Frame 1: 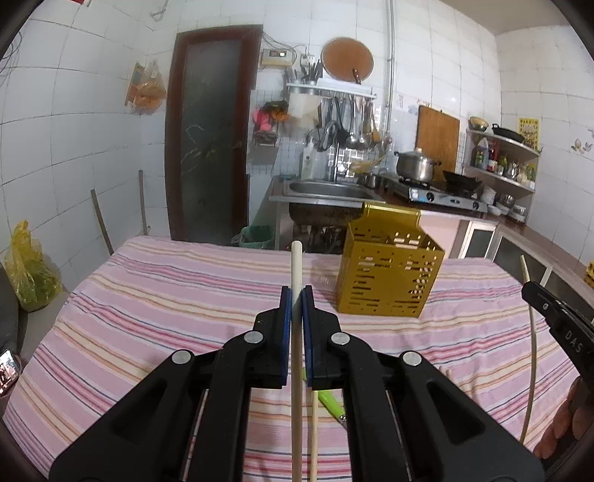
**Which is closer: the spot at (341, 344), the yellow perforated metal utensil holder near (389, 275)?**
The spot at (341, 344)

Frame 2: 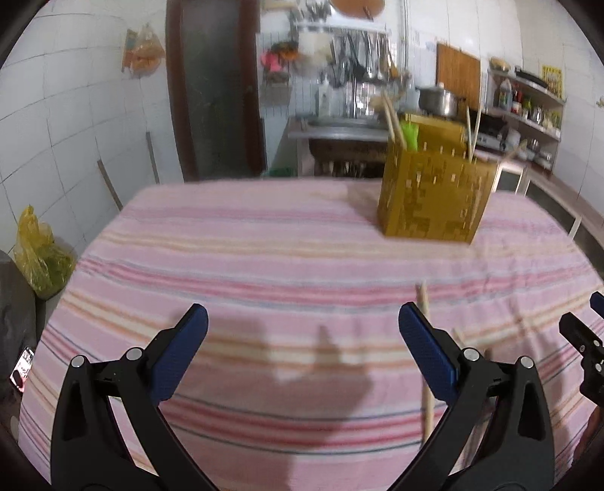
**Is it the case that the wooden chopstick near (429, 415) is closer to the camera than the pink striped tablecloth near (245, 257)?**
Yes

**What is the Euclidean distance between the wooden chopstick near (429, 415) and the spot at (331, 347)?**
0.107 m

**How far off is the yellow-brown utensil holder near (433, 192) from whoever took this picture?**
0.263 m

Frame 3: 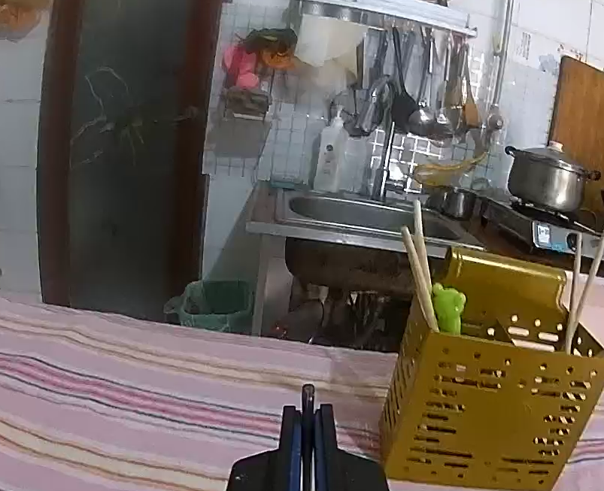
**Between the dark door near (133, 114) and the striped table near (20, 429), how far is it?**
1.414 m

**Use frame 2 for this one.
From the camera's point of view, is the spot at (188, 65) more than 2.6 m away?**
No

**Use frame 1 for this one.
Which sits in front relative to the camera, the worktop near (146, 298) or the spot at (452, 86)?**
The worktop near (146, 298)

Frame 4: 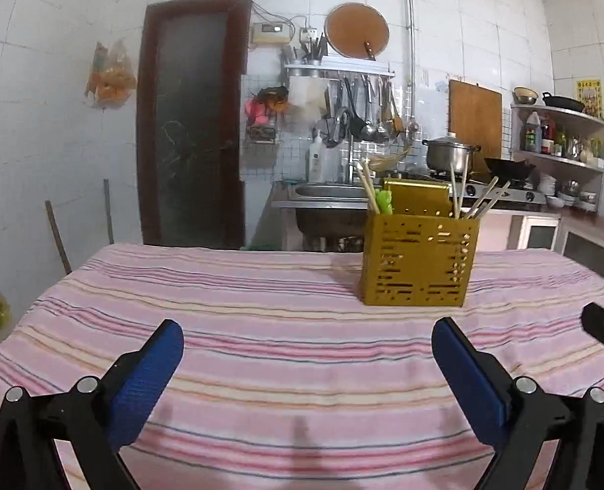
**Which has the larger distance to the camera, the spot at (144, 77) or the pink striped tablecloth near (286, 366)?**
The spot at (144, 77)

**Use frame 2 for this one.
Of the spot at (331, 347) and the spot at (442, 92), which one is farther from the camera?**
The spot at (442, 92)

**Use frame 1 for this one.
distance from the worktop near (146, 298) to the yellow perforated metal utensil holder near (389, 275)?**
0.392 m

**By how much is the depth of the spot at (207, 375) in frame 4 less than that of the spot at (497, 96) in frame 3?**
1.224 m

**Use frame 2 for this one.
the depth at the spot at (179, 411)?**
0.129 m

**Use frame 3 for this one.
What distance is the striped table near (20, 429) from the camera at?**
0.288 m

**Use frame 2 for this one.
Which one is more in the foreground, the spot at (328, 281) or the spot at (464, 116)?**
The spot at (328, 281)

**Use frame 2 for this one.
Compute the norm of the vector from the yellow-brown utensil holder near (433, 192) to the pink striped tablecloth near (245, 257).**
0.252 m

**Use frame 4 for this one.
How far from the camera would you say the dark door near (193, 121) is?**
1.528 m

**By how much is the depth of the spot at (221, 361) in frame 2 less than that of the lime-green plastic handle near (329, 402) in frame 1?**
0.035 m

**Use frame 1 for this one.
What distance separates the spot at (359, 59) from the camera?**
1.199 m

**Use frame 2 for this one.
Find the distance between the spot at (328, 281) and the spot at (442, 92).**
1.300 m

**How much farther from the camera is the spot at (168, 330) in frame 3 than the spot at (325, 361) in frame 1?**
0.417 m

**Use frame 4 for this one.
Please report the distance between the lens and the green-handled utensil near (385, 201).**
0.359 m

